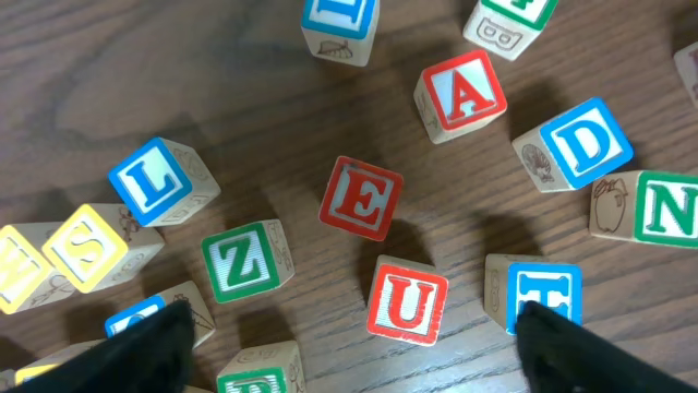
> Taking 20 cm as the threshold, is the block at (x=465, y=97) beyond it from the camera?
no
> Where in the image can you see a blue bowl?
I can't answer that: there isn't a blue bowl in the photo.
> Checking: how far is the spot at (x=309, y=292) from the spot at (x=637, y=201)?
roughly 15.2 cm
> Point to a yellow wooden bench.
I'd need a view that shows the yellow wooden bench, and this one doesn't.
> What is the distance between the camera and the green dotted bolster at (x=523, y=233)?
I can't find the green dotted bolster in this picture.
